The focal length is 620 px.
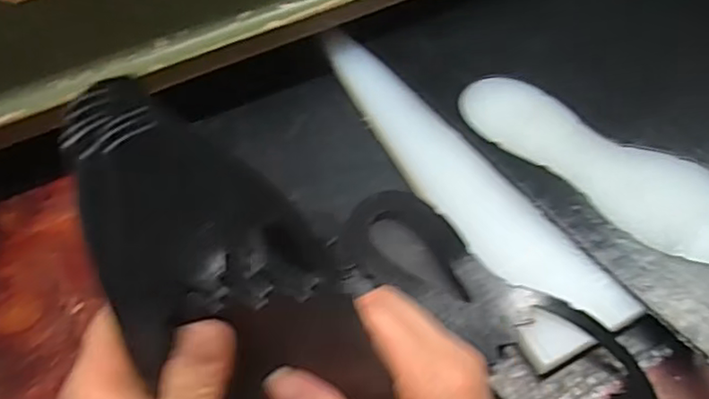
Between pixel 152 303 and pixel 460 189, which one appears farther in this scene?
pixel 460 189

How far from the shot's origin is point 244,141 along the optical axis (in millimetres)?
585

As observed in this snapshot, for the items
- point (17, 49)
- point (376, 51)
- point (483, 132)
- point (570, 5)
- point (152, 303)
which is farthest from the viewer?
point (570, 5)

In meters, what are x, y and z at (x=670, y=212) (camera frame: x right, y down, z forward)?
(0.259, 0.010, 0.478)

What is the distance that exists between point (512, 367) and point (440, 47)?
334 mm

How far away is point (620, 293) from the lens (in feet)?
1.496

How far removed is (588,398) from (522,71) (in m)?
0.334

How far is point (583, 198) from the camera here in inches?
19.76

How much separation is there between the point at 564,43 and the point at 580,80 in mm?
90

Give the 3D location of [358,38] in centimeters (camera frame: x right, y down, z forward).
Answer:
(0.6, -16.3, 63.8)

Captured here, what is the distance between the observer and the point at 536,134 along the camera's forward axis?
0.539 metres

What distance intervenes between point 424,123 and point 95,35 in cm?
27.3

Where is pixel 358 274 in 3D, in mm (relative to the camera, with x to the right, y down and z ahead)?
(5, 63, 515)

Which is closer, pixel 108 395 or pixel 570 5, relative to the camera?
pixel 108 395

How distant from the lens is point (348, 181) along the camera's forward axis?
57.4cm

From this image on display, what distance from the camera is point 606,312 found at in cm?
44.7

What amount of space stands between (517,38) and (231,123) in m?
0.314

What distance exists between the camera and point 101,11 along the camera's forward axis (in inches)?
20.12

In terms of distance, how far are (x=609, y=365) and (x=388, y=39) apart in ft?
1.248

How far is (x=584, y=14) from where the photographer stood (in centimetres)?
69.4

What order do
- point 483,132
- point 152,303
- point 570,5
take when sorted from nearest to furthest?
point 152,303 < point 483,132 < point 570,5

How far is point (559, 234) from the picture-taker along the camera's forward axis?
490 mm

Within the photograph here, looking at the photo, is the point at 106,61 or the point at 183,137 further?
the point at 106,61
